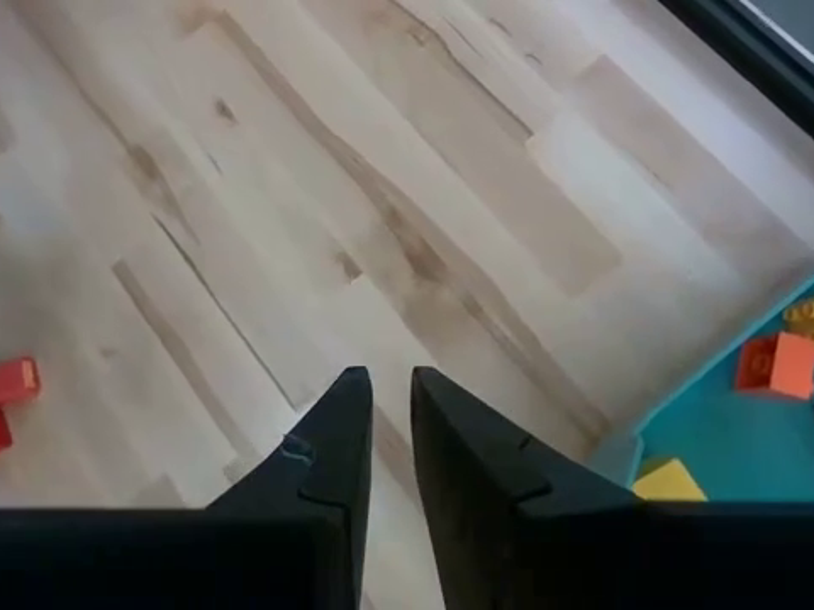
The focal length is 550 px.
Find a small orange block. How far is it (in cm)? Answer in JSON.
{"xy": [779, 356], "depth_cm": 28.6}
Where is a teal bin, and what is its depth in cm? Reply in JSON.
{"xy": [752, 446], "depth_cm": 30.8}
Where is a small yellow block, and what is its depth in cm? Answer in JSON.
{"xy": [665, 482], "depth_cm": 28.3}
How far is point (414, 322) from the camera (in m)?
0.346
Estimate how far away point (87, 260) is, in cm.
37.8
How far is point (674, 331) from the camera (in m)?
0.329
